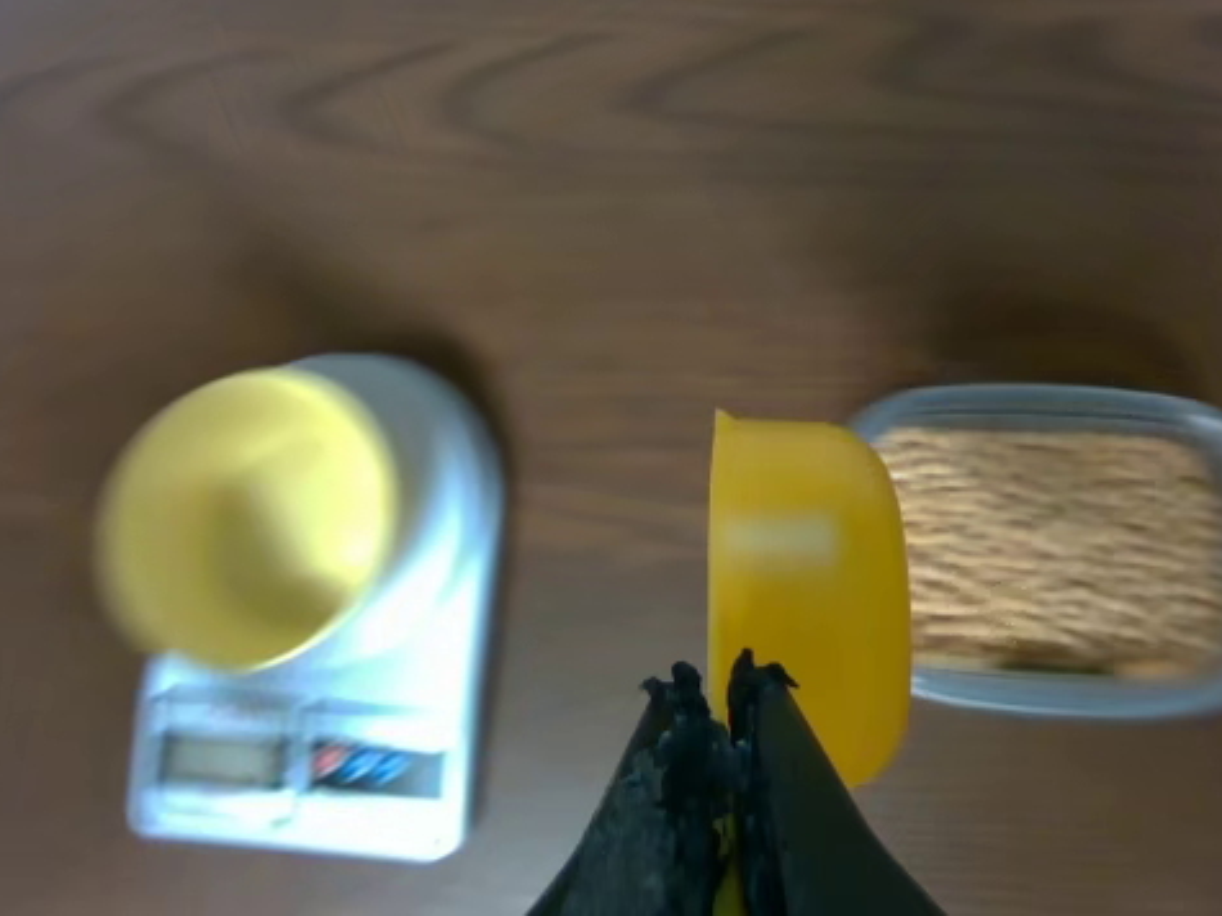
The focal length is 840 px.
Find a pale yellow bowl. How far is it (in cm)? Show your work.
Location: (248, 495)
Edge pixels: (245, 374), (245, 670)
Apparent size = 670 - 374 = 296 px
Physical size: about 11.9 cm
Distance from the camera = focal length * physical size / apparent size = 840 * 11.9 / 296 = 33.8 cm
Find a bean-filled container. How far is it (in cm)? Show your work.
Location: (1094, 505)
Edge pixels: (1068, 387), (1088, 715)
Apparent size = sqrt((1088 - 1068)^2 + (715 - 387)^2) = 329 px
Physical size: about 12.1 cm
Distance from the camera = focal length * physical size / apparent size = 840 * 12.1 / 329 = 30.9 cm
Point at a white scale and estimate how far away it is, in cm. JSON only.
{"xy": [304, 757], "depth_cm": 36.8}
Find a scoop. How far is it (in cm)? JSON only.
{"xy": [809, 611], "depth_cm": 10.8}
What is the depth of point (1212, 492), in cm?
32.1
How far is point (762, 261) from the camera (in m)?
0.42
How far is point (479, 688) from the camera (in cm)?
38.5
